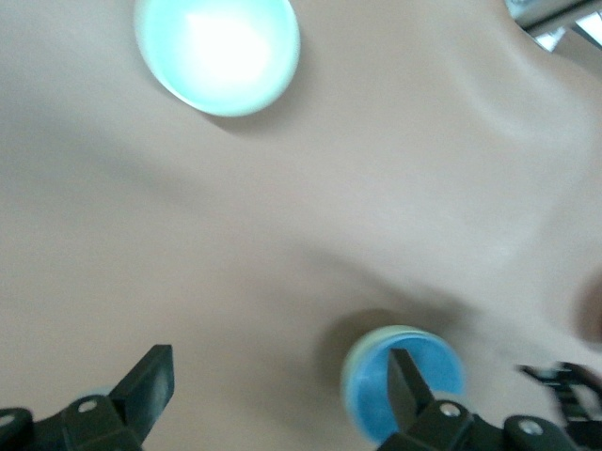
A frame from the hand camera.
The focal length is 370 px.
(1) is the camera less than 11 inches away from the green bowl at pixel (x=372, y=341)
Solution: nope
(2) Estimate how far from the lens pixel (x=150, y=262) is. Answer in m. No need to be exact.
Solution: 0.40 metres
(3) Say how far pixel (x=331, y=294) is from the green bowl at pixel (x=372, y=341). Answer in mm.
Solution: 72 millimetres
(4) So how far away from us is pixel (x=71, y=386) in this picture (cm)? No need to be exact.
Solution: 42 centimetres
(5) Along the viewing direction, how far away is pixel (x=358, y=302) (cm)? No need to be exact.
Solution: 44 centimetres
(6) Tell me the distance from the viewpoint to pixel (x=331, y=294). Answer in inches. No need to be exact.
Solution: 17 inches
